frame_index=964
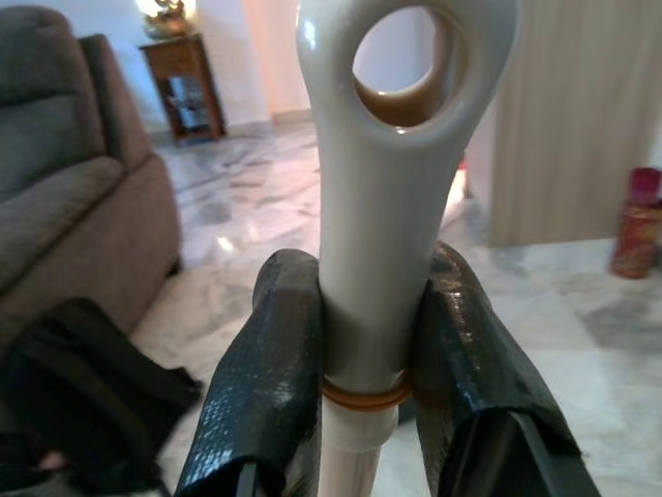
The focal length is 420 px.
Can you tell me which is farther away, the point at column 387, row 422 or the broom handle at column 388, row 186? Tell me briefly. The point at column 387, row 422, by depth.
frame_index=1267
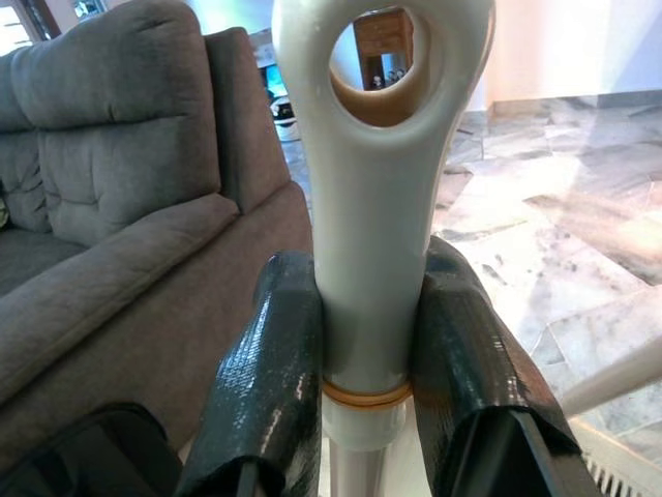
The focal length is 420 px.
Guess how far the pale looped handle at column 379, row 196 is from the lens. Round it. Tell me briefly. 6 centimeters.
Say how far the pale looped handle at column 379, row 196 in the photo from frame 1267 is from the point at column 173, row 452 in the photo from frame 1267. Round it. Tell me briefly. Estimated: 86 centimeters.
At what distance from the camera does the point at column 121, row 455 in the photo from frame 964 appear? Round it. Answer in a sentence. The depth is 88 centimeters.
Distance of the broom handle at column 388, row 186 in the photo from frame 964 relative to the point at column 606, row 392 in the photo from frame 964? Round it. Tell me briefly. About 107 centimeters.
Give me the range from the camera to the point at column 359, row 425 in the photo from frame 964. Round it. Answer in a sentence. Its depth is about 10 centimeters.
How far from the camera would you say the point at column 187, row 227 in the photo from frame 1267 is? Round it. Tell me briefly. Looks like 83 centimeters.
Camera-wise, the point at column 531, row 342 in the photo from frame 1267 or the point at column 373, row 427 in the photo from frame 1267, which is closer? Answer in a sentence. The point at column 373, row 427 in the photo from frame 1267 sits closer.
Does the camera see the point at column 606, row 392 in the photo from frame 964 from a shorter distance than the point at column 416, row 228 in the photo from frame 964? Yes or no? No
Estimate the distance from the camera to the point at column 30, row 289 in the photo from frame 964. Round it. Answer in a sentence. That's 86 centimeters.
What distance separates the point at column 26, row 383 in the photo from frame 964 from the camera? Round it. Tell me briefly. 83 centimeters or so.
